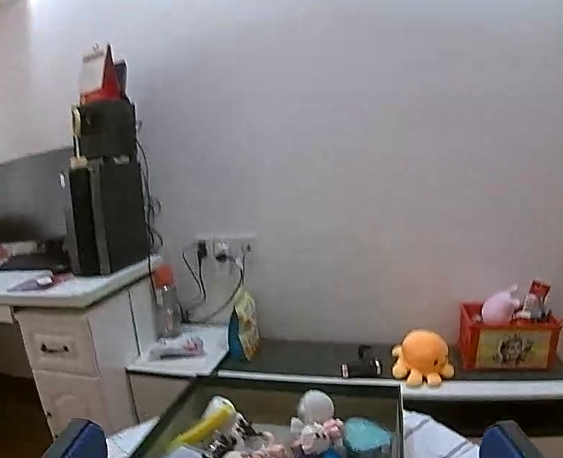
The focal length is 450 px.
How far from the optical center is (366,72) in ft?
4.71

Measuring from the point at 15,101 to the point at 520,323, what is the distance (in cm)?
222.9

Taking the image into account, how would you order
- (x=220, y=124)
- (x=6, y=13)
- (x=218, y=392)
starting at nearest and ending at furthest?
(x=218, y=392), (x=220, y=124), (x=6, y=13)

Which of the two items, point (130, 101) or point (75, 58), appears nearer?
point (130, 101)

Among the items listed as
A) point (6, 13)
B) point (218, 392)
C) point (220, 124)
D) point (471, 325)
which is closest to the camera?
point (218, 392)

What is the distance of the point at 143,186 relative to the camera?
162.4 cm

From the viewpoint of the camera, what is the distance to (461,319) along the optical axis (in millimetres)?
1406

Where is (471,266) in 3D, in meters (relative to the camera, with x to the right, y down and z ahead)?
(0.648, 0.112, 1.436)

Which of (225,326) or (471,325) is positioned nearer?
(471,325)

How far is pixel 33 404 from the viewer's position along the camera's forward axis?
1.87 metres

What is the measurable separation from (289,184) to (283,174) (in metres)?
0.04

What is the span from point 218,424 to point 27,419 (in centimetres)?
181.5

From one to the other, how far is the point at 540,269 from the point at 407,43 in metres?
0.90

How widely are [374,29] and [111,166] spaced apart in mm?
986

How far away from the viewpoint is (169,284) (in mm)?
1556

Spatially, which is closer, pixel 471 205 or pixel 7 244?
pixel 471 205

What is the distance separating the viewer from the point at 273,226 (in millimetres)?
1568

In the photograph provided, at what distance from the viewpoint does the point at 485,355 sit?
1250 mm

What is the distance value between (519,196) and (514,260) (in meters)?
0.22

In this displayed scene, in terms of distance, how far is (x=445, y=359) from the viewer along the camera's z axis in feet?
4.02

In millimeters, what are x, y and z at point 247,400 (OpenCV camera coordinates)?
(-45, 224, 559)

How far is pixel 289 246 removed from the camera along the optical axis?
1565mm

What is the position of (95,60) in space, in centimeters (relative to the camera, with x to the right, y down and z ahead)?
(-63.3, -59.9, 137.9)
